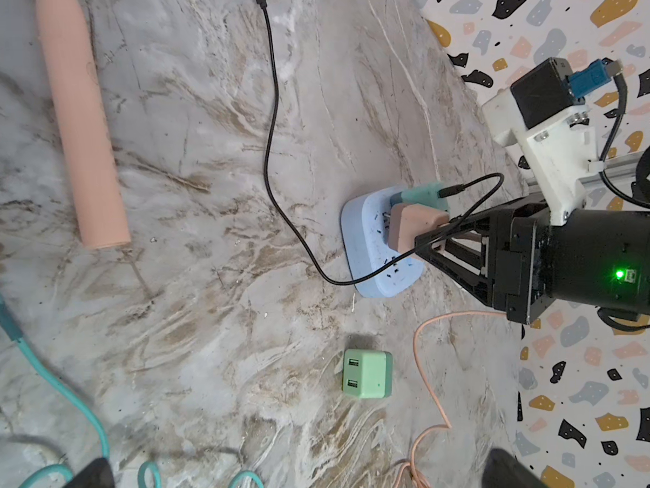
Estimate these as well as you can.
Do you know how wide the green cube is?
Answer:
Looks like 4.8cm.
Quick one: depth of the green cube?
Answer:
33.2cm from the camera.
